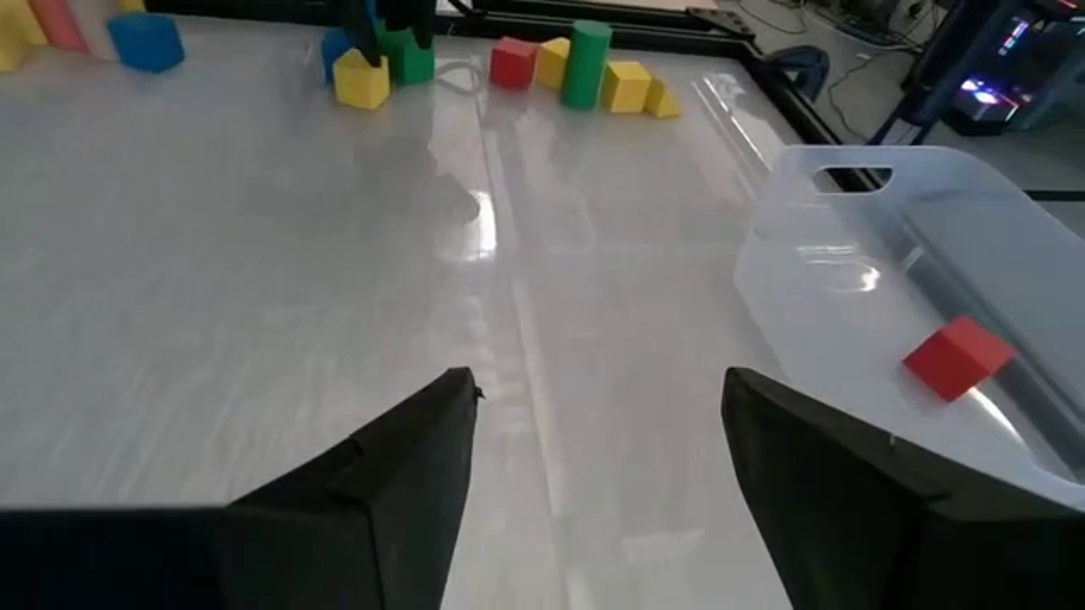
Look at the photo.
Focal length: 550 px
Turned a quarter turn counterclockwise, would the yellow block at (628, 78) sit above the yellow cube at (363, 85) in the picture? Yes
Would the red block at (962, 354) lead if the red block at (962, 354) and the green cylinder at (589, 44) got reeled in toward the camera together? Yes
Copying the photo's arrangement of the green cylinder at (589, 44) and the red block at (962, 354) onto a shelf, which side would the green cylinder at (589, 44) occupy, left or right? Left
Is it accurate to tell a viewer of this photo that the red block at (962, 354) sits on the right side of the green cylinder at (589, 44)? Yes
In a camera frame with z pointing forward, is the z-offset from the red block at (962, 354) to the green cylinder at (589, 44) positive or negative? Positive
